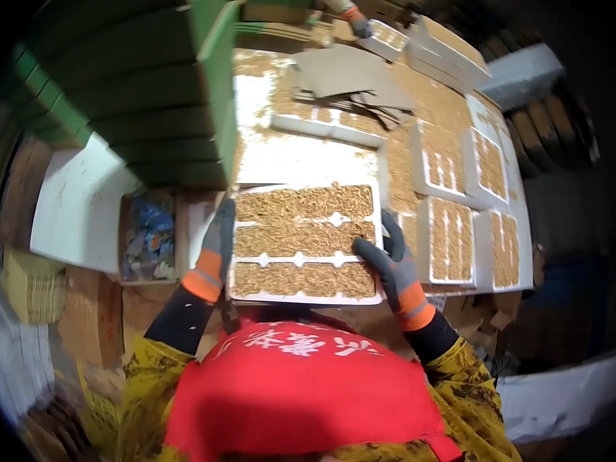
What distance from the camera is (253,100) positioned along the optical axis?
713 millimetres

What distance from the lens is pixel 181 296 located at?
0.291 metres

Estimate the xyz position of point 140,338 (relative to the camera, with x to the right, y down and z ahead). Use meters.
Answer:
(-0.242, 0.150, 0.251)

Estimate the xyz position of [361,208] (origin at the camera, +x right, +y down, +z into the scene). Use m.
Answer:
(0.076, -0.032, 0.334)

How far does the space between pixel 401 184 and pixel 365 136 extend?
200mm

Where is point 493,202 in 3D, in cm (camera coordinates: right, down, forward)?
(85.2, -13.8, 84.5)

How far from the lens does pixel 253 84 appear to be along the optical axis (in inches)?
28.83

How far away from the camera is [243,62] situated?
720 mm

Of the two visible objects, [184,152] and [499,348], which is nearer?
[184,152]

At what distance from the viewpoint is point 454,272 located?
58.4cm

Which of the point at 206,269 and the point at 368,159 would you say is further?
the point at 368,159

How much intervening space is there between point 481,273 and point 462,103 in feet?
3.037

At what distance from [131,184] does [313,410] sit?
28.45 inches

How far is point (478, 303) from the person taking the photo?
1829mm

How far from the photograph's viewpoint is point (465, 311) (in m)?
1.784

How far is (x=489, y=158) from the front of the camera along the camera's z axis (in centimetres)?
61.8

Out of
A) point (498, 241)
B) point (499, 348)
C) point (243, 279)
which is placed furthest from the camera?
point (499, 348)

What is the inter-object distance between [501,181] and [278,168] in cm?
76.5

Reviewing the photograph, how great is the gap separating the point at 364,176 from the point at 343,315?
1009 mm

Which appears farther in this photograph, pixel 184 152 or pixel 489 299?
pixel 489 299

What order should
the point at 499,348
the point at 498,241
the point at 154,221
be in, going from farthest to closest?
the point at 499,348, the point at 498,241, the point at 154,221

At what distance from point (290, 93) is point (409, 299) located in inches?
26.27

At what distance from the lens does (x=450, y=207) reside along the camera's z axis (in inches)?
24.25
